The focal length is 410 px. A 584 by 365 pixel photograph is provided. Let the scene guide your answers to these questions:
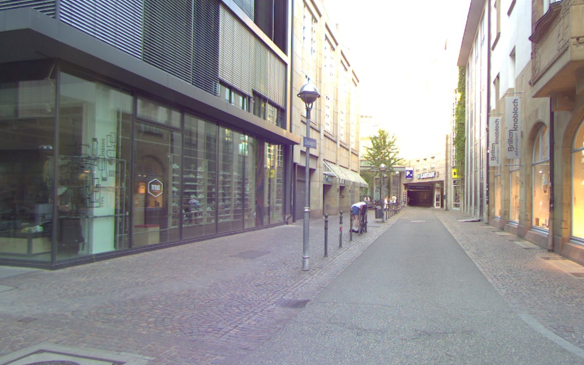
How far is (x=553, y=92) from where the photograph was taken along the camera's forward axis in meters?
9.32

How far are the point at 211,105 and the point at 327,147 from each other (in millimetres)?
17956

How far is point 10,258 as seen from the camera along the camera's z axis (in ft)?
26.1

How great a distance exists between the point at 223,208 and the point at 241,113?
4.80m

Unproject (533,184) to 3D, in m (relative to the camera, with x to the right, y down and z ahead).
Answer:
(8.32, 0.08, 13.65)

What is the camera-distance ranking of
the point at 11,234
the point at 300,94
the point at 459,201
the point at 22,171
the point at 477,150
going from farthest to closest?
the point at 459,201, the point at 477,150, the point at 22,171, the point at 11,234, the point at 300,94

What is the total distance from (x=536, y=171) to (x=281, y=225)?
9.86m

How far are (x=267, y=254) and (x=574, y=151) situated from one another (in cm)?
807

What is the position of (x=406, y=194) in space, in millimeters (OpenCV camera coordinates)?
(17658, 1772, 61611)

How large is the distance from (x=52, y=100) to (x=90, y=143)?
1.50 m

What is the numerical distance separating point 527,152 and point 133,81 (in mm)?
12573

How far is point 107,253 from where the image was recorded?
9054 mm

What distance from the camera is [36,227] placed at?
8.96 meters

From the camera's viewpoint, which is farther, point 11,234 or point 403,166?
point 403,166

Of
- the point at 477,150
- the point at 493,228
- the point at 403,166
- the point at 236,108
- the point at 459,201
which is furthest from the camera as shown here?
the point at 403,166

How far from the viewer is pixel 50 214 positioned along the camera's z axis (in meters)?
9.21

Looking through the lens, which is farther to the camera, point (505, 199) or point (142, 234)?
point (505, 199)

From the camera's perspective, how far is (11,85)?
9907 millimetres

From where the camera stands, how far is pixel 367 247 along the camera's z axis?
11539mm

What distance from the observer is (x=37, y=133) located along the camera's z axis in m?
7.83

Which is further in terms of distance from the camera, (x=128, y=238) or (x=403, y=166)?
(x=403, y=166)

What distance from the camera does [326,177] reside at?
30736mm

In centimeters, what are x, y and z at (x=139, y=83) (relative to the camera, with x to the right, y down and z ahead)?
(-359, -223, 976)
